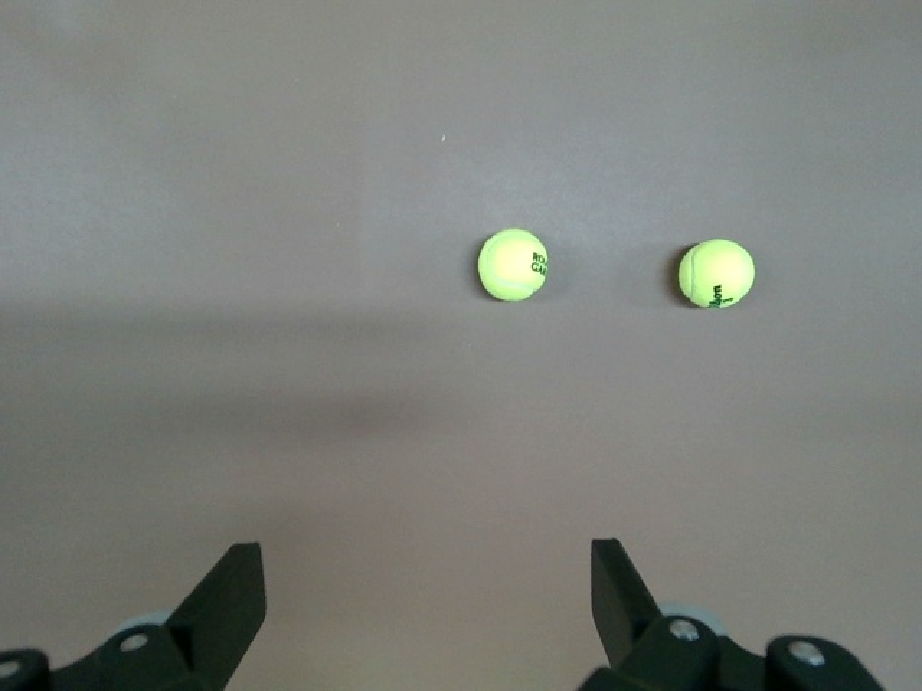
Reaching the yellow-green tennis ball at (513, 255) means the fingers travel two inches to the right, four inches up and fourteen inches forward.
